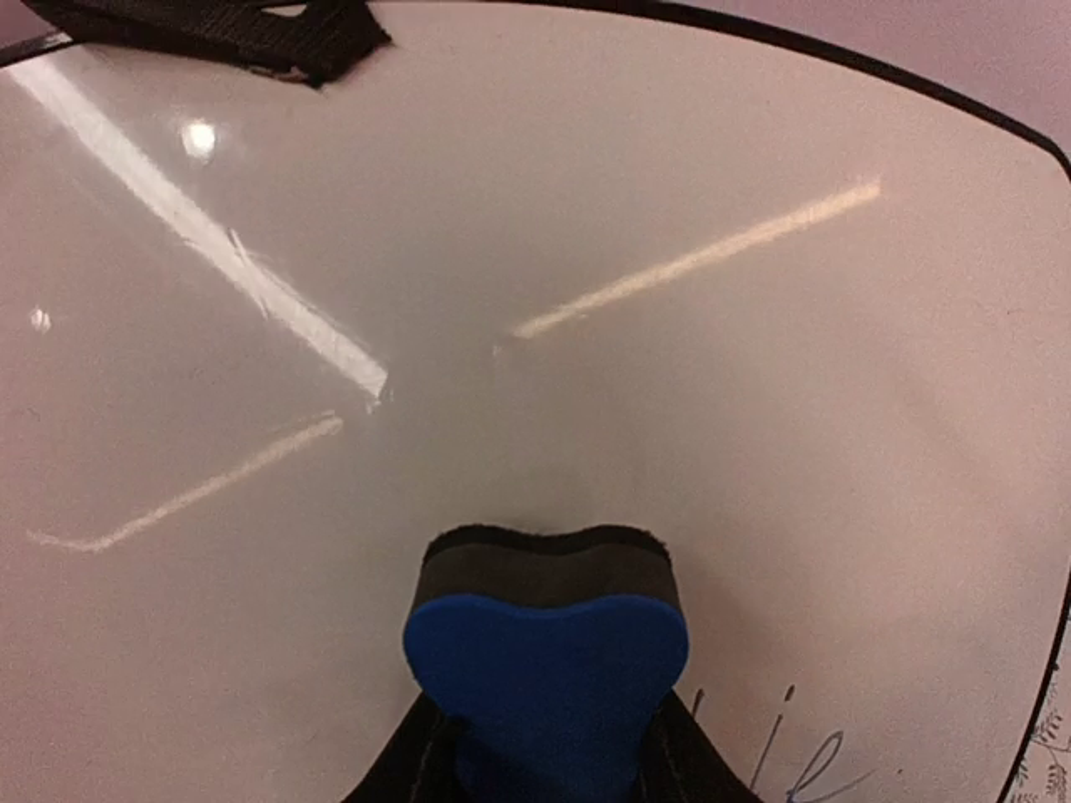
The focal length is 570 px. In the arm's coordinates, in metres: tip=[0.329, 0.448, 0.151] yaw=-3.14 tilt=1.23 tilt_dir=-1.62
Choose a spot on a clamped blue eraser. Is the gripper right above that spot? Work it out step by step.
Clamped blue eraser: pixel (548, 643)
Spot straight below the gripper: (546, 690)
Error right in the image ≈ -0.005 m
Error up in the image ≈ -0.004 m
Image right, in the arm's axes = (cos(yaw), sin(yaw)) = (cos(-3.14), sin(-3.14)) = (-1.000, -0.002)
Image up, in the arm's axes = (-sin(yaw), cos(yaw)) = (0.002, -1.000)
Move = error right · image right + error up · image up = -0.005 · (-1.000, -0.002) + (-0.004) · (0.002, -1.000) = (0.005, 0.004) m
Target = tip + move = (0.329, 0.448) + (0.005, 0.004) = (0.334, 0.452) m
Distance to move = √(0.005² + 0.004²) = 0.006 m
Lined up (within 0.02 m)? 0.006 < 0.02, so yes
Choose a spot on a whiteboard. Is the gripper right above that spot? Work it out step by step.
Whiteboard: pixel (670, 335)
Spot straight below the gripper: (546, 690)
Error right in the image ≈ 0.021 m
Error up in the image ≈ 0.058 m
Image right, in the arm's axes = (cos(yaw), sin(yaw)) = (cos(-3.14), sin(-3.14)) = (-1.000, -0.002)
Image up, in the arm's axes = (-sin(yaw), cos(yaw)) = (0.002, -1.000)
Move = error right · image right + error up · image up = 0.021 · (-1.000, -0.002) + 0.058 · (0.002, -1.000) = (-0.021, -0.058) m
Target = tip + move = (0.329, 0.448) + (-0.021, -0.058) = (0.308, 0.390) m
Distance to move = √((-0.021)² + (-0.058)²) = 0.062 m
Lined up (within 0.02 m)? 0.062 ≥ 0.02, so no
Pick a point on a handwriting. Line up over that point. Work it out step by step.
Handwriting: pixel (817, 763)
Spot straight below the gripper: (546, 690)
Error right in the image ≈ 0.085 m
Error up in the image ≈ -0.014 m
Image right, in the arm's axes = (cos(yaw), sin(yaw)) = (cos(-3.14), sin(-3.14)) = (-1.000, -0.002)
Image up, in the arm's axes = (-sin(yaw), cos(yaw)) = (0.002, -1.000)
Move = error right · image right + error up · image up = 0.085 · (-1.000, -0.002) + (-0.014) · (0.002, -1.000) = (-0.085, 0.014) m
Target = tip + move = (0.329, 0.448) + (-0.085, 0.014) = (0.244, 0.462) m
Distance to move = √((-0.085)² + 0.014²) = 0.086 m
Lined up before moving (within 0.02 m)? 0.086 ≥ 0.02, so no
